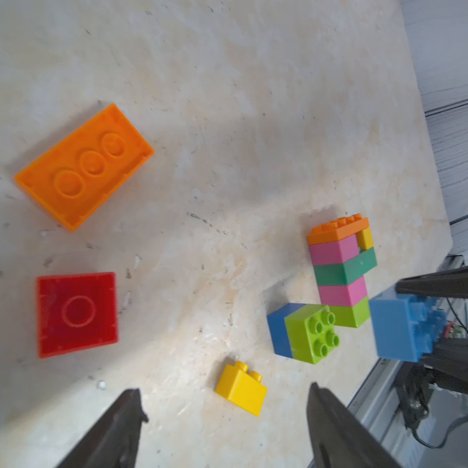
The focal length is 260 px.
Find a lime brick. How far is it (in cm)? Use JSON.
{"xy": [310, 328], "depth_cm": 18.4}
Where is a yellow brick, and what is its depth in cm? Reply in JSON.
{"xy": [240, 387], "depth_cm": 17.2}
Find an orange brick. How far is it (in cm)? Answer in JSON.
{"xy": [81, 171], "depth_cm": 13.0}
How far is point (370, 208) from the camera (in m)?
0.336
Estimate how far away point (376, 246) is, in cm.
33.5
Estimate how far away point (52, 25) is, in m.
0.140
